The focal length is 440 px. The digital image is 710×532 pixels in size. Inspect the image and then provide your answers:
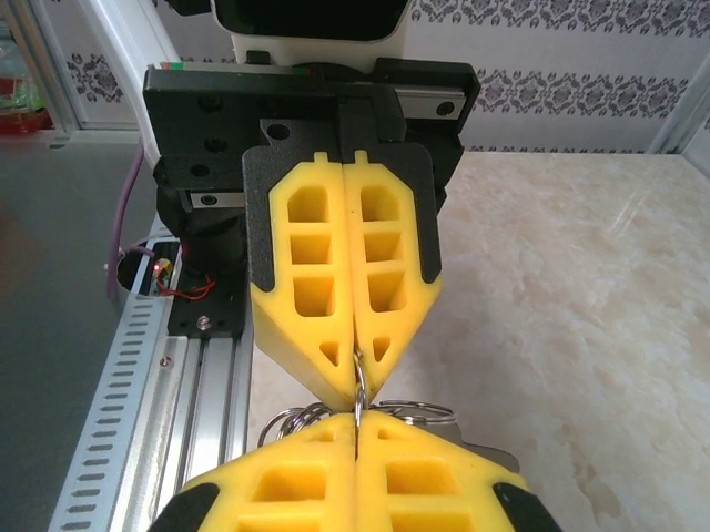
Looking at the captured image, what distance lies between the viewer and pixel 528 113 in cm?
74.3

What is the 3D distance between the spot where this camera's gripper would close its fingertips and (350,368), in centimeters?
1.7

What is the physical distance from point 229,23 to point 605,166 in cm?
73.5

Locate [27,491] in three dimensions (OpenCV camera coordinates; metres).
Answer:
(-0.237, 0.160, 0.312)

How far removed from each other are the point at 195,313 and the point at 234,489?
1.285 ft

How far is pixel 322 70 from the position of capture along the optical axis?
134mm

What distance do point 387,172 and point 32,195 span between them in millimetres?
593

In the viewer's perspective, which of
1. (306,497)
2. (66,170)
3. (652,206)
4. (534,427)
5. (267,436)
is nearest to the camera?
(306,497)

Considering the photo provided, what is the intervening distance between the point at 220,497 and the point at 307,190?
0.076 meters

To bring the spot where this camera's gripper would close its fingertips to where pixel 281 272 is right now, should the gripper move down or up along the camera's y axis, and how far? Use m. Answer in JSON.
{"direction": "up", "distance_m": 0.035}

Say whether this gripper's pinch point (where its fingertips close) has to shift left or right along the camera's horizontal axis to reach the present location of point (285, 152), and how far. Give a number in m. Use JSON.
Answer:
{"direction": "left", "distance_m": 0.019}

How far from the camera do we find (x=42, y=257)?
47.0 centimetres

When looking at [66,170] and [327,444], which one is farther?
[66,170]

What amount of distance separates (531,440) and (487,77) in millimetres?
558

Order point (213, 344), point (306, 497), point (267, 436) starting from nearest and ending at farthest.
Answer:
point (306, 497), point (267, 436), point (213, 344)

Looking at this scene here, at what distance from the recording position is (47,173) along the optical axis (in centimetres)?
57.3

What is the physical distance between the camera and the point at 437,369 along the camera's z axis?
0.411m

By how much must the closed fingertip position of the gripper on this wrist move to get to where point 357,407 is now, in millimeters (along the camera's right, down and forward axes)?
(0, -3, 8)

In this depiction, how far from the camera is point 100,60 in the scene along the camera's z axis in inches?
23.96

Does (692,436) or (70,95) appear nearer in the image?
(692,436)

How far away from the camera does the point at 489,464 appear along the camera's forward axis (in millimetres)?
68

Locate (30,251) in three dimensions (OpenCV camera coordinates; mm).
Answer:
(-357, -22, 474)

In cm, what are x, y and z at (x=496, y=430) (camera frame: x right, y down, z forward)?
(12.1, 13.7, 37.3)

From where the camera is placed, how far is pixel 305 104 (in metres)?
0.124

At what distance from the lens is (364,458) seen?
7.0 cm

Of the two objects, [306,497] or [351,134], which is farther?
[351,134]

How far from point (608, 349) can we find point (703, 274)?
0.696 feet
